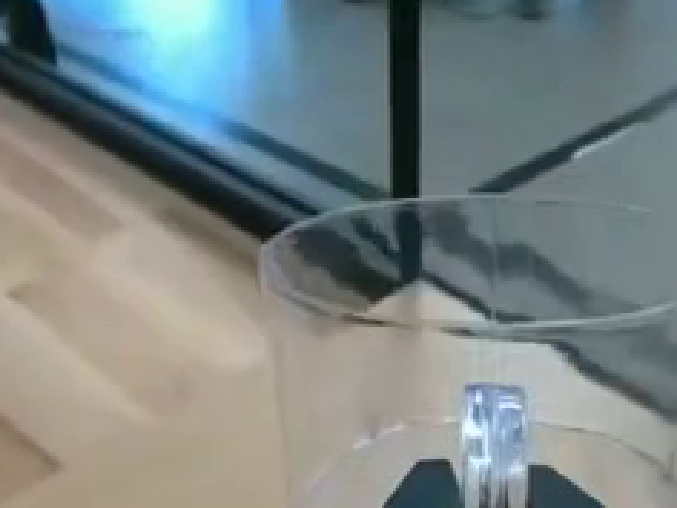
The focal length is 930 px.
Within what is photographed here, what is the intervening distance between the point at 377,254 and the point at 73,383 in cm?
20.1

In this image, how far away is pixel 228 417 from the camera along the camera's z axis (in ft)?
0.828

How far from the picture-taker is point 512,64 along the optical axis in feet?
9.814

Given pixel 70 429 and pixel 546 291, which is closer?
pixel 546 291

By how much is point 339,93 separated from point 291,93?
14.4 cm

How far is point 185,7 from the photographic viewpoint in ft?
11.648

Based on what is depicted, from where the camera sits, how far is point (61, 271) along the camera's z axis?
0.409 meters

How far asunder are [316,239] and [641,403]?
64mm

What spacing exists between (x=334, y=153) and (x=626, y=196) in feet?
2.480

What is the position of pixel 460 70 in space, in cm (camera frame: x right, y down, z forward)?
(38.3, -56.5, 295.7)

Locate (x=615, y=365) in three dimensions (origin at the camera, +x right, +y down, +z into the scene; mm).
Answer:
(42, 17, 137)

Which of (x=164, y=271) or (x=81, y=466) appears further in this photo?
(x=164, y=271)

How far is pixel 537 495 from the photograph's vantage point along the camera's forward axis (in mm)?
93

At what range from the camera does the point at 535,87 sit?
2.832 metres

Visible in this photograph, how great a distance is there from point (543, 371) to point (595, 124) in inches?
101.35

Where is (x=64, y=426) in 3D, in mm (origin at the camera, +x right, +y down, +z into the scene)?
(-93, 59, 323)

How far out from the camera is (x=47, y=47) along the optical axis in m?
0.671

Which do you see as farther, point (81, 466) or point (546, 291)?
point (81, 466)

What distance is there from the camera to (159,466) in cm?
23.8

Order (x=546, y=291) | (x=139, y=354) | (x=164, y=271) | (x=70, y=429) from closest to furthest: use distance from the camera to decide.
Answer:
(x=546, y=291)
(x=70, y=429)
(x=139, y=354)
(x=164, y=271)

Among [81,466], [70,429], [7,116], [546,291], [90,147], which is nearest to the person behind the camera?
[546,291]

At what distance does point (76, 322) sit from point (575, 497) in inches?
12.23

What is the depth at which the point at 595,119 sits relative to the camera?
8.632ft
